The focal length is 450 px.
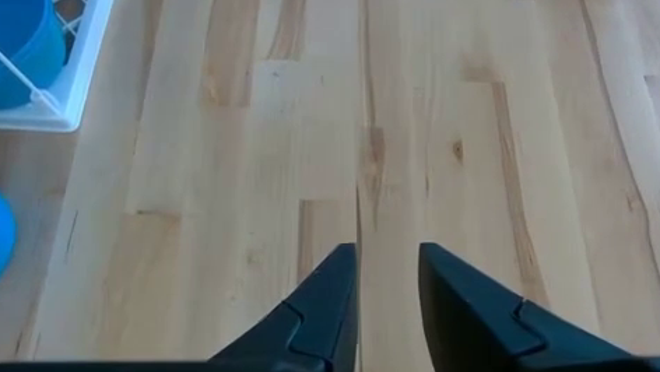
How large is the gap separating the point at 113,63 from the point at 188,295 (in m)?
0.212

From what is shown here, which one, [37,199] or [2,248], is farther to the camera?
[37,199]

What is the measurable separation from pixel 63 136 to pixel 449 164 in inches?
12.09

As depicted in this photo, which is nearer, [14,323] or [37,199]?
[14,323]

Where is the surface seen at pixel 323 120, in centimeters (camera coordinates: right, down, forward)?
(-0.5, -5.3, 37.6)

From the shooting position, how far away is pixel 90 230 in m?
0.341

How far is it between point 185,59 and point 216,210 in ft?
0.465

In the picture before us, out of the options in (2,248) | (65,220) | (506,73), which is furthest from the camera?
(506,73)

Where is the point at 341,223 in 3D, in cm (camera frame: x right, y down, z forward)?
(0.9, 2.8, 34.4)

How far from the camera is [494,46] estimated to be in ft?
1.331

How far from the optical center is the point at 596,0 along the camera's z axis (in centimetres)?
42.7

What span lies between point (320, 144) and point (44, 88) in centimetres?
21.6

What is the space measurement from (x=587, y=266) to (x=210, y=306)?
0.279 metres

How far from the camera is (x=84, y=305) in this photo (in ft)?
1.052

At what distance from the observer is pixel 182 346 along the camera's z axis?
311mm

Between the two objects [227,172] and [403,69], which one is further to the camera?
[403,69]

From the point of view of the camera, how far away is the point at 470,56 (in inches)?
15.81

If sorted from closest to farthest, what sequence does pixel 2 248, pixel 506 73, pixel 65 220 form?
1. pixel 2 248
2. pixel 65 220
3. pixel 506 73

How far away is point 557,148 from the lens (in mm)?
368

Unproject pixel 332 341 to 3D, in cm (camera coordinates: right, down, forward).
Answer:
(0.0, 2.2, 6.3)

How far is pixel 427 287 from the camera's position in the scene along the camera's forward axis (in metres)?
0.095

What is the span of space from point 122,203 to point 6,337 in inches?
4.47

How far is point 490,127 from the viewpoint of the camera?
1.228ft
